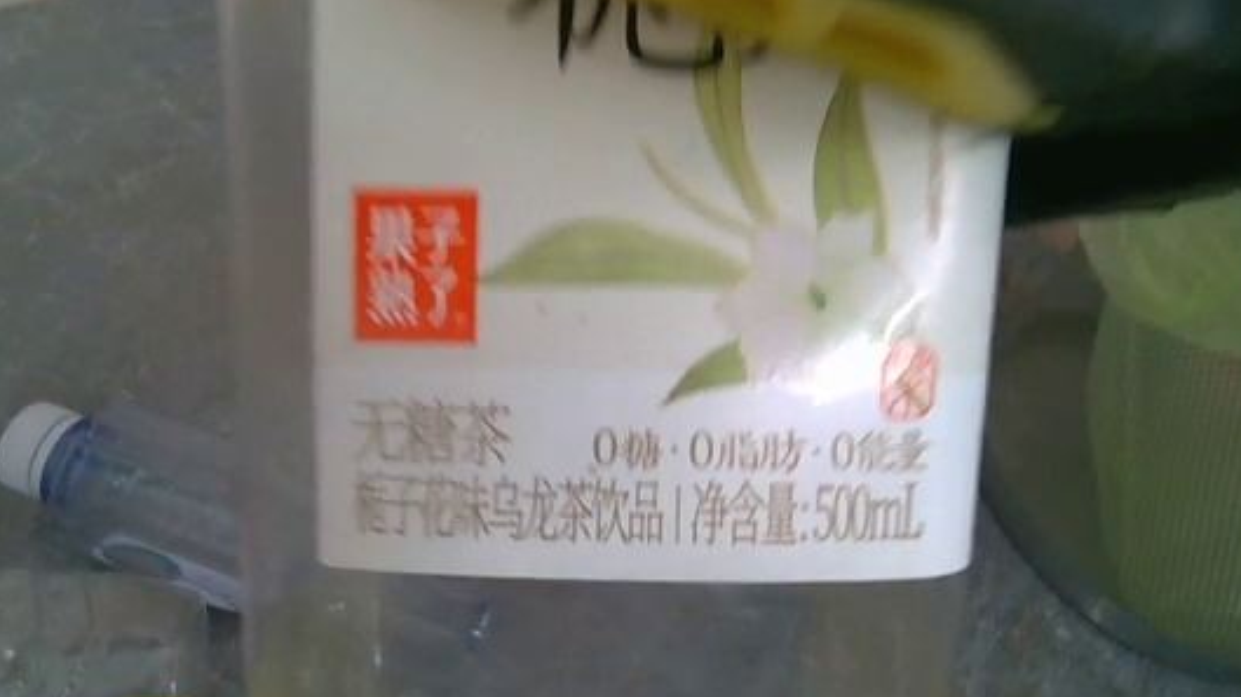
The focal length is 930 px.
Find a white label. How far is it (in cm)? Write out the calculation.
Pixel: (639, 313)
Edges: (312, 232), (999, 253)
Apparent span = √((999 - 312)² + (253 - 232)²) = 687 px
Actual span ≈ 5.5 cm
Depth = focal length · actual span / apparent span = 930 · 5.5 / 687 = 7.4 cm
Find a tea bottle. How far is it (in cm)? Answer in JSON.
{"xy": [615, 432], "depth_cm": 7.3}
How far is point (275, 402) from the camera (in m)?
0.390
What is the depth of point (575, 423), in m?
0.073
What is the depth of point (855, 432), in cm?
7.4
